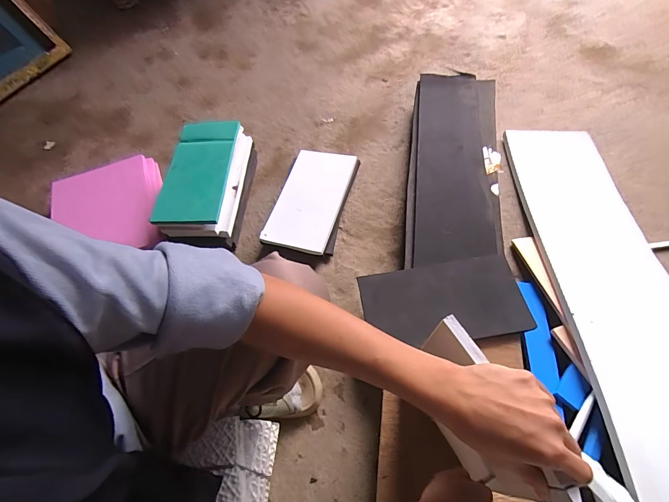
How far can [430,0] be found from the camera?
125.4 centimetres

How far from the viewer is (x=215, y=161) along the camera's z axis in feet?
2.501

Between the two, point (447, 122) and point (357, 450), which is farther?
point (447, 122)

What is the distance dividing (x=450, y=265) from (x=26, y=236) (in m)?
0.609

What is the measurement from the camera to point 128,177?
88.6 centimetres

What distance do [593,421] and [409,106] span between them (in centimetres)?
83.0

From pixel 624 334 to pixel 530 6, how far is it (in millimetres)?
1195

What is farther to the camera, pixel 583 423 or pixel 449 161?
pixel 449 161

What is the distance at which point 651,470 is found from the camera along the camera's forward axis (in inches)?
18.60

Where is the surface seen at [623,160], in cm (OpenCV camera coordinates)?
(70.2, -22.0, 83.3)

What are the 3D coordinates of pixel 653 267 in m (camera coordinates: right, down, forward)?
(0.600, 0.031, 0.644)

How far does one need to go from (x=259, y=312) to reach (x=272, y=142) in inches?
30.26

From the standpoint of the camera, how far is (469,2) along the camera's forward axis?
122.5 centimetres

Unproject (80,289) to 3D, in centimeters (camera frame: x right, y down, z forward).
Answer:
(-14.8, 2.3, 20.0)

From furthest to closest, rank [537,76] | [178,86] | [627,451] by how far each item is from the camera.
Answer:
[178,86] → [537,76] → [627,451]

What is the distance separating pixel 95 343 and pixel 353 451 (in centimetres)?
49.7

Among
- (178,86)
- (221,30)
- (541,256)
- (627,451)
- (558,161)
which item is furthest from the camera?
(221,30)

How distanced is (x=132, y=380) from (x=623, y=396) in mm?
697

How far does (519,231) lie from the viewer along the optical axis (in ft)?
2.489

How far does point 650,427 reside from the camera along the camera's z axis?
1.630 feet

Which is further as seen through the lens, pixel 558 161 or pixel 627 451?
pixel 558 161

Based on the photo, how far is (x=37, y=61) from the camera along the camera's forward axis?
119.7 centimetres

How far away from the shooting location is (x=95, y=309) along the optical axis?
8.06 inches
